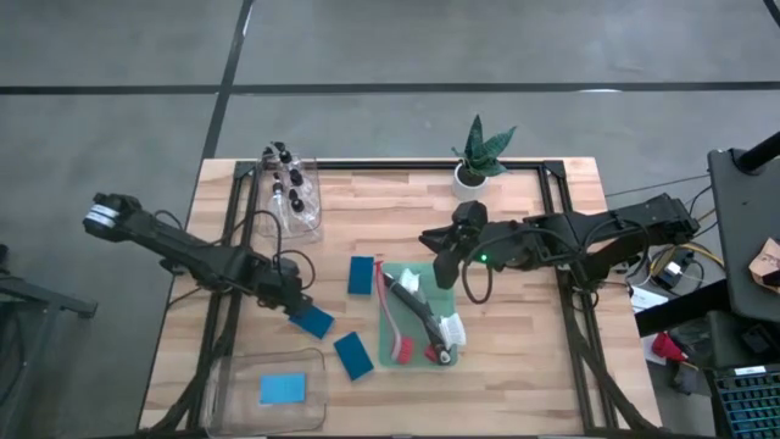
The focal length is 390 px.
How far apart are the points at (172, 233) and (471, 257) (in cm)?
54.9
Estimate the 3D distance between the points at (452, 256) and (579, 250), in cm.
19.5
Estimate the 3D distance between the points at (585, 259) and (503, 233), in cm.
43.8
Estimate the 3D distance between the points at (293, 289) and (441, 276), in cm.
33.8
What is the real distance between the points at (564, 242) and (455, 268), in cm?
17.4
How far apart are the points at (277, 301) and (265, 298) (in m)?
0.042
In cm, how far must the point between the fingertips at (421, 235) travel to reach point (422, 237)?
1.5
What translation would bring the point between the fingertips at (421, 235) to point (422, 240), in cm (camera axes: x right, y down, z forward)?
0.1, 0.9, -1.2
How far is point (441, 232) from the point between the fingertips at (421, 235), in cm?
4.2
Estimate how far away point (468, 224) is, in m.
0.618
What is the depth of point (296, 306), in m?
0.876
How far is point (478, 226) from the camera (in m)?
0.645
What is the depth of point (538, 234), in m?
0.599
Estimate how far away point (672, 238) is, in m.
0.656
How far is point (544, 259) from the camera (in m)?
0.582
